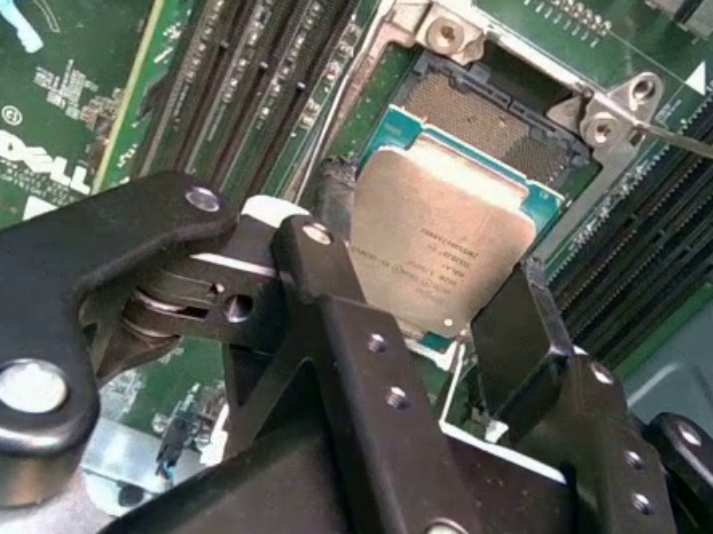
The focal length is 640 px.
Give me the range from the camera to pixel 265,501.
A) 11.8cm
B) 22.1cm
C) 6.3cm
C) 6.3cm
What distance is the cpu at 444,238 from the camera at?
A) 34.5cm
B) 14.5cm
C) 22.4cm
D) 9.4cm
B) 14.5cm
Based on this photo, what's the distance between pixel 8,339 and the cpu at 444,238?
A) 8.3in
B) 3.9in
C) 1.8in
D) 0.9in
B) 3.9in
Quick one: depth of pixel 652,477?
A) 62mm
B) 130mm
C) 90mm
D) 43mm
C) 90mm
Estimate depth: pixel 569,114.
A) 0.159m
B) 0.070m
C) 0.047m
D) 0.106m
A) 0.159m
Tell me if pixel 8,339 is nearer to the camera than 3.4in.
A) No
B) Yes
B) Yes
